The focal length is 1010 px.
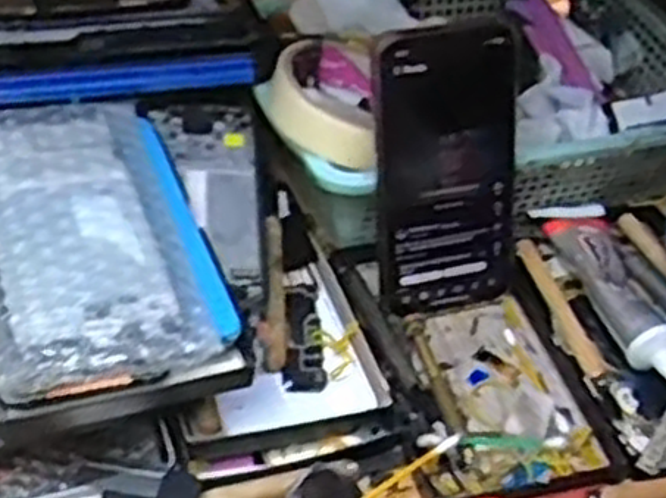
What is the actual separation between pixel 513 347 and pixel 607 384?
0.051 m

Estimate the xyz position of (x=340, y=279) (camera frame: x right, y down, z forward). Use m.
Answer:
(0.004, 0.017, 0.534)

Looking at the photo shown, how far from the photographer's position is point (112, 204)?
0.457m

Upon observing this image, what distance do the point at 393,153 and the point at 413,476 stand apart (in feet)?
0.518

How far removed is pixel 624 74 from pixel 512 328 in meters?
0.208

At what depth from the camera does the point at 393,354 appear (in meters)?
0.508

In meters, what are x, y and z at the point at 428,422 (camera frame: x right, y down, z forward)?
(0.046, 0.084, 0.480)

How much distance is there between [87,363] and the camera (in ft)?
1.283

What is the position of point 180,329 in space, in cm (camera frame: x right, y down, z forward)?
(-6.3, 3.4, 41.3)

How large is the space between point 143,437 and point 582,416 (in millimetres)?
213

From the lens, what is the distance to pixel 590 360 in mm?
515

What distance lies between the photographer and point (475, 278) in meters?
0.546

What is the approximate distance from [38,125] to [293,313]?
6.14 inches

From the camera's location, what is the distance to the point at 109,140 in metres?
0.490

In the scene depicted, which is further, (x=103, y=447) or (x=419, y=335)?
(x=419, y=335)

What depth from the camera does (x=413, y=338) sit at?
1.727ft

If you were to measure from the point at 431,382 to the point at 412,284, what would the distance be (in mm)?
58

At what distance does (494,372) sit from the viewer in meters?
0.518

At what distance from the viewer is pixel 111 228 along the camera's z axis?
445 millimetres
